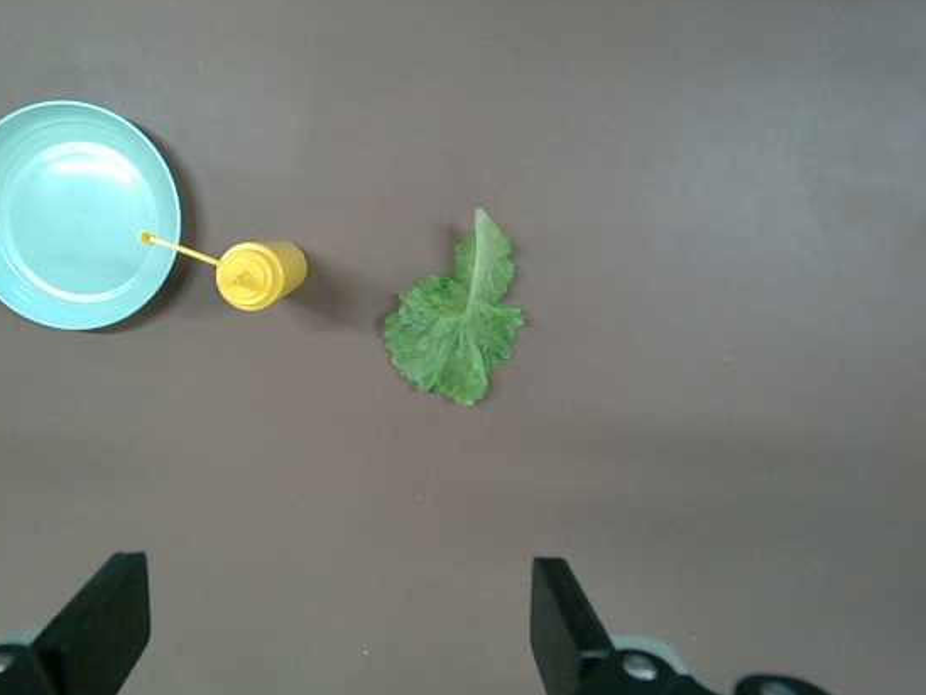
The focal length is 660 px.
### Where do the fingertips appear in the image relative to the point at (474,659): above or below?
above

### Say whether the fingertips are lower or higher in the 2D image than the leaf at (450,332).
lower

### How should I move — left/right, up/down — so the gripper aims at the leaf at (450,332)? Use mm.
70 millimetres to the right / 12 millimetres up

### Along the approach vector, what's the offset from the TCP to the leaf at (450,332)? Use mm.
432 millimetres

